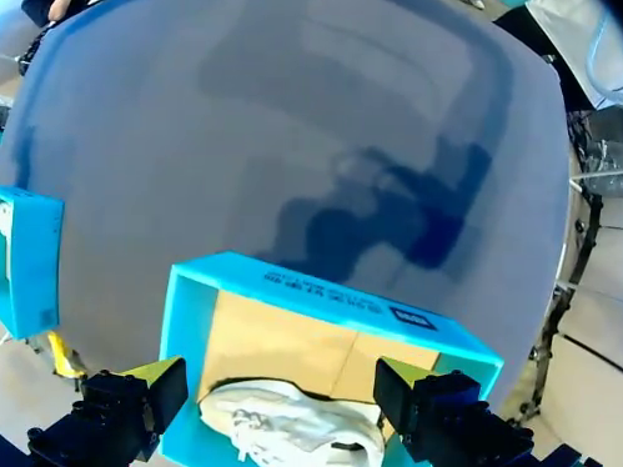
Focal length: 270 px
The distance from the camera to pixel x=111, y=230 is 371 millimetres.
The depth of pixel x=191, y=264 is 245 millimetres.
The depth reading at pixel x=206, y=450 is 263 millimetres.
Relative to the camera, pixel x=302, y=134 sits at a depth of 358 millimetres.
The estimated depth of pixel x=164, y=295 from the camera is 369 millimetres.
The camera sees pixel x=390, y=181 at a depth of 355 millimetres.
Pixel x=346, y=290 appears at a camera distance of 333 millimetres.
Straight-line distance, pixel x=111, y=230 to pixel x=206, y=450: 401 millimetres.
